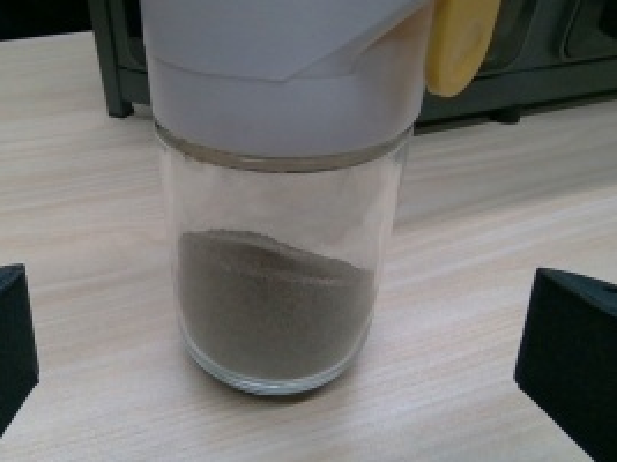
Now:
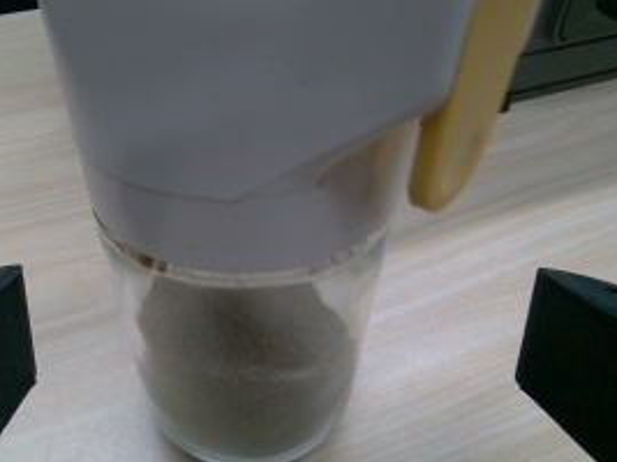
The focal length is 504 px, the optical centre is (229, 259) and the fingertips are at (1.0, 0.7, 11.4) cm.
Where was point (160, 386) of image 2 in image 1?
[197, 297]
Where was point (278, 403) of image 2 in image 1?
[306, 309]
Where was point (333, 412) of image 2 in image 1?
[354, 340]
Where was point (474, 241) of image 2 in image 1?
[485, 225]
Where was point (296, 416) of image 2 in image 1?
[322, 329]
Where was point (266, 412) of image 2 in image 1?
[295, 318]
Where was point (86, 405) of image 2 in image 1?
[121, 345]
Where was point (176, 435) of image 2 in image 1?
[207, 359]
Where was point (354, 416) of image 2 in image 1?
[370, 362]
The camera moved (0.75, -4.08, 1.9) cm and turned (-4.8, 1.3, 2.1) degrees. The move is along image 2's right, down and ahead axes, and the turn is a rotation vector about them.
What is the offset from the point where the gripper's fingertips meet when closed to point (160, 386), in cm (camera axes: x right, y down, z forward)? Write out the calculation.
Match in image 1: (197, 297)
Lens distortion: small
With the camera's turn undone = (197, 297) rotated by (4.8, -1.3, -2.1) degrees = (186, 256)
Disparity in y = 256 - 386 = -130 px
Pixels from centre = 256 - 259 = -3 px
Depth = (focal length * move down - pixels from centre * move ahead) / disparity = (504 * (-4.08) - (-3) * 1.9) / (-130) = (-2056.32 - (-5.7)) / (-130) = -2050.62 / (-130) = 15.8 cm
Right of the camera = (x - centre x) * depth / focal length = (160 - 229) * 15.8 / 504 = -2.2 cm
Down from the camera = (y - centre y) * depth / focal length = (386 - 259) * 15.8 / 504 = 4.0 cm
Offset = (right, down, depth) - fingertips = (-2.2, 4.0, 15.8) - (1.0, 0.7, 11.4) = (-3.2, 3.3, 4.4) cm
If I closed now, would that point be between the fingertips? no
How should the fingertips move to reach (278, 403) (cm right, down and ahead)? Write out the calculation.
Match in image 1: (306, 309)
Lens distortion: small
With the camera's turn undone = (306, 309) rotated by (4.8, -1.3, -2.1) degrees = (295, 264)
Disparity in y = 264 - 403 = -139 px
Pixels from centre = 264 - 259 = 5 px
Depth = (focal length * move down - pixels from centre * move ahead) / disparity = (504 * (-4.08) - 5 * 1.9) / (-139) = (-2056.32 - 9.5) / (-139) = -2065.82 / (-139) = 14.9 cm
Right of the camera = (x - centre x) * depth / focal length = (278 - 229) * 14.9 / 504 = 1.4 cm
Down from the camera = (y - centre y) * depth / focal length = (403 - 259) * 14.9 / 504 = 4.3 cm
Offset = (right, down, depth) - fingertips = (1.4, 4.3, 14.9) - (1.0, 0.7, 11.4) = (0.4, 3.6, 3.5) cm
If I closed now, would that point be between the fingertips? no
